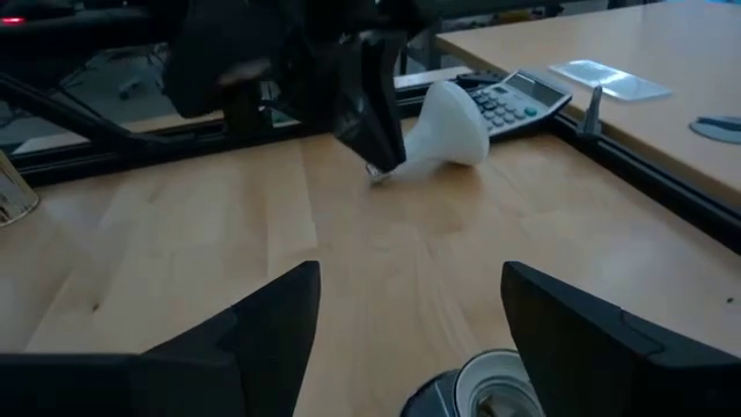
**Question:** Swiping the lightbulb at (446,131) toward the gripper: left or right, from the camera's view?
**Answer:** left

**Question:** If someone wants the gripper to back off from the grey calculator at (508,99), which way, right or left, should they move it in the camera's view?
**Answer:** left

